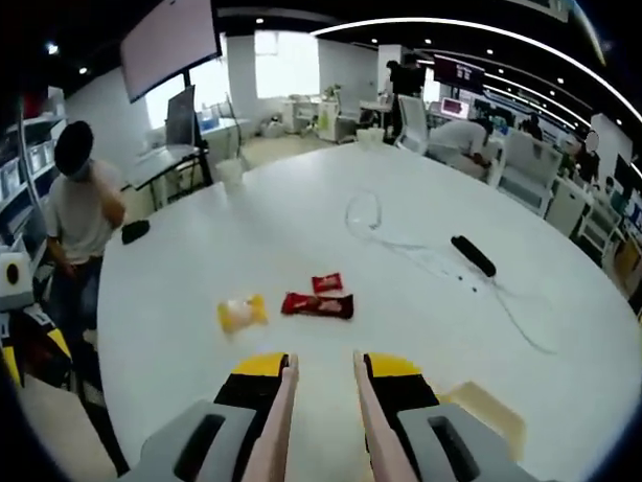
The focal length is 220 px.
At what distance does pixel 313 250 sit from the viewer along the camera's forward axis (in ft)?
1.280

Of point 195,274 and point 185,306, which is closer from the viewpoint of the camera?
point 185,306

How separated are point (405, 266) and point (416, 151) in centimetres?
159.4

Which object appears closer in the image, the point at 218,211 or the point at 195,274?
the point at 195,274

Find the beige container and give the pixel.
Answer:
(494, 406)

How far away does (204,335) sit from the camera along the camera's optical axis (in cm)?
25.9

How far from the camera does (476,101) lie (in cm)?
376.4

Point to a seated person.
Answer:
(82, 207)

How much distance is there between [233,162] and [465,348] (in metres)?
0.659

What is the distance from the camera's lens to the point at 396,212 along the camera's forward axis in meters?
0.484

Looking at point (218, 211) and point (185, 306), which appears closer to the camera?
point (185, 306)

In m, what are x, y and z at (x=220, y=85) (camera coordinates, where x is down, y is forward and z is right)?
(-3.175, 3.324, -2.046)

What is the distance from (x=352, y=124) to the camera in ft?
11.342

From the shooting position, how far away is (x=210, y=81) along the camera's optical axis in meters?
3.157

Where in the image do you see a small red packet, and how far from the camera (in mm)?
(326, 281), 318 mm

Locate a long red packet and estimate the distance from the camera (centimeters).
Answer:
[317, 304], 28.7 centimeters

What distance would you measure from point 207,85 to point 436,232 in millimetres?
4846

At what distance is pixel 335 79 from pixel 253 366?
6112mm

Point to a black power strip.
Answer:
(473, 256)

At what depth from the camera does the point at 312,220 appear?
46.3 cm

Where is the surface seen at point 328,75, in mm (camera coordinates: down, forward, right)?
(-4132, 4406, 163)

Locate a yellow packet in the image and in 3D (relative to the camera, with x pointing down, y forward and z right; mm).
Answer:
(243, 312), at (94, 274, -105)

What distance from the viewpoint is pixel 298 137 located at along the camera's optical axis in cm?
415.4
